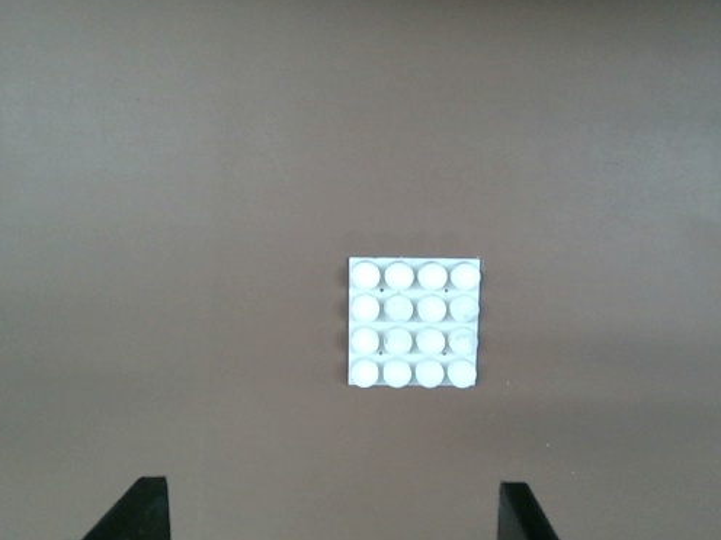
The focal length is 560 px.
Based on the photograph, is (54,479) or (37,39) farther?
(54,479)

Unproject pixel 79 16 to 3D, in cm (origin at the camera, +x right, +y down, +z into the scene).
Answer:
(-26.1, -23.6, 53.4)

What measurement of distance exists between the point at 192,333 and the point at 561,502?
16.50 inches

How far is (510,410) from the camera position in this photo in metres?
0.566

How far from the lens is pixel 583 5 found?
1.738 feet

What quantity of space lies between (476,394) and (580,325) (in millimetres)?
126

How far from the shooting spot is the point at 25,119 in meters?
0.543

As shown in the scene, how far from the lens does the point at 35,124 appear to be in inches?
21.39

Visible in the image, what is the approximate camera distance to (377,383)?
0.560 metres

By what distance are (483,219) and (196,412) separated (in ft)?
1.134

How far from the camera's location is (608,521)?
0.575 metres

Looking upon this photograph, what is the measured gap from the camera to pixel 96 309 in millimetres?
559

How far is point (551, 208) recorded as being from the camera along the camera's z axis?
1.795 ft

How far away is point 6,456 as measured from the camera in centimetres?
57.3

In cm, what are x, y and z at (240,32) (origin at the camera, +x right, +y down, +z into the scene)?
(-11.2, -22.2, 53.4)

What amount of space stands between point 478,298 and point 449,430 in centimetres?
14.0

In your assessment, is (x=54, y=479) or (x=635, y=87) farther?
(x=54, y=479)

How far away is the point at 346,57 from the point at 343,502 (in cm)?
44.5

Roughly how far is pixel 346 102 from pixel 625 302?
0.339 meters

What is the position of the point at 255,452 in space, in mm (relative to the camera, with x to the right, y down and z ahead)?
(-107, 187, 571)
